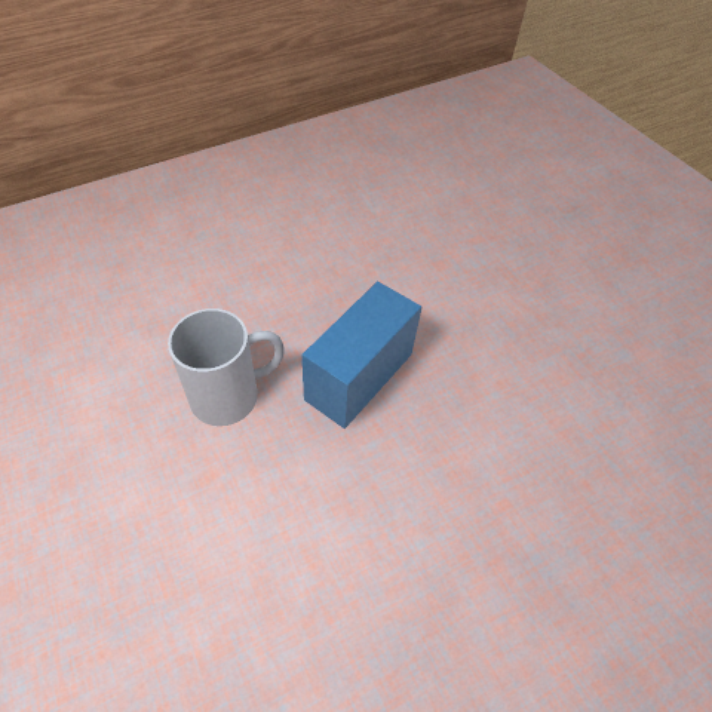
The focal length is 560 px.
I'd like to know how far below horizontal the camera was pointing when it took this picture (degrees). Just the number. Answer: 54
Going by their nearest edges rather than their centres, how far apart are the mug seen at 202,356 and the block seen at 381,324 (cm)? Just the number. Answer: 3.4
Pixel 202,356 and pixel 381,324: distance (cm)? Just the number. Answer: 20.3
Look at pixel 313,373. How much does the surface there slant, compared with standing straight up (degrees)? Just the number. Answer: 1
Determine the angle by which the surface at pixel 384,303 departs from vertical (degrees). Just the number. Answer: 90
